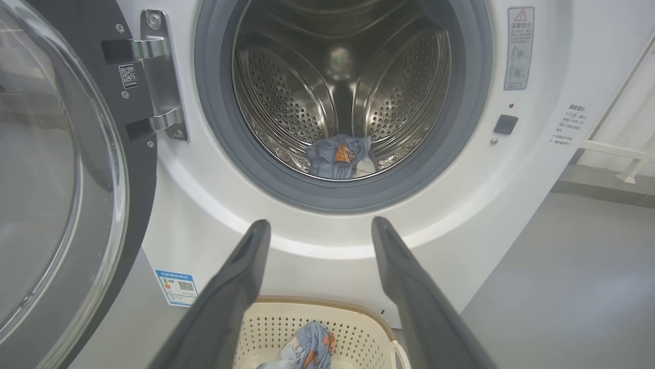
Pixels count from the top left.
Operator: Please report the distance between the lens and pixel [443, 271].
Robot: 418 millimetres
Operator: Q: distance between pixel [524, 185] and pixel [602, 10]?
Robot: 196 millimetres
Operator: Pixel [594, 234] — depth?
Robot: 918 millimetres
